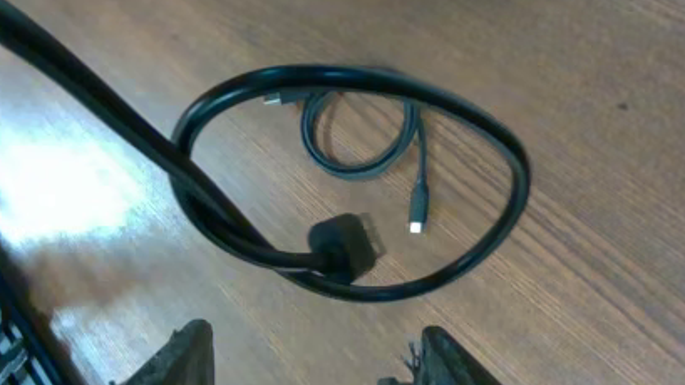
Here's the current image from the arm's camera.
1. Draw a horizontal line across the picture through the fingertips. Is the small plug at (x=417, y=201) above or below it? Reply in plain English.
In the picture, the small plug at (x=417, y=201) is above the fingertips.
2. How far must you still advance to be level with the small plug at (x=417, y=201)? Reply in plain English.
That'd be 26.0 centimetres.
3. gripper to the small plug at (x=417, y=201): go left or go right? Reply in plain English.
Confirmed: right.
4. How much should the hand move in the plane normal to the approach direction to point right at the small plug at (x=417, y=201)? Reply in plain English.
Move 6.7 centimetres to the right and 11.8 centimetres down.
